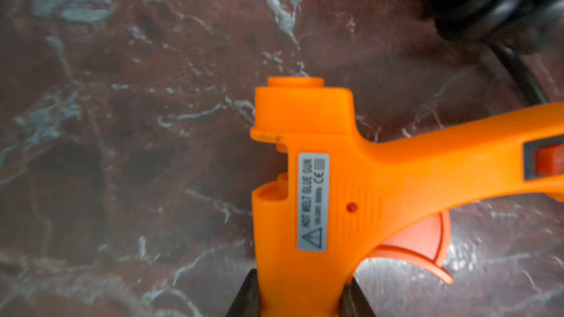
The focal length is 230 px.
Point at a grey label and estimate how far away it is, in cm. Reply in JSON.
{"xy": [314, 161], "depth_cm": 6.5}
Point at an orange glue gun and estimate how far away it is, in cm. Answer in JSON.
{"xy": [362, 200], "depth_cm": 6.6}
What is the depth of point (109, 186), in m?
0.10
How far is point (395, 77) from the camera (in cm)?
9.4
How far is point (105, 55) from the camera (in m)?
0.09
